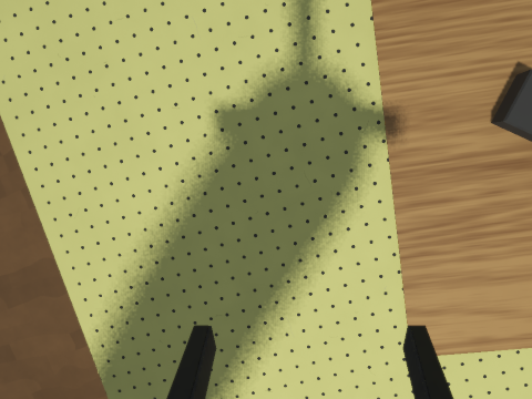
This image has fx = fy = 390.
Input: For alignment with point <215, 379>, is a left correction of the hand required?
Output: Yes
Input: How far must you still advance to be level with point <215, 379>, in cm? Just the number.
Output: 12.1
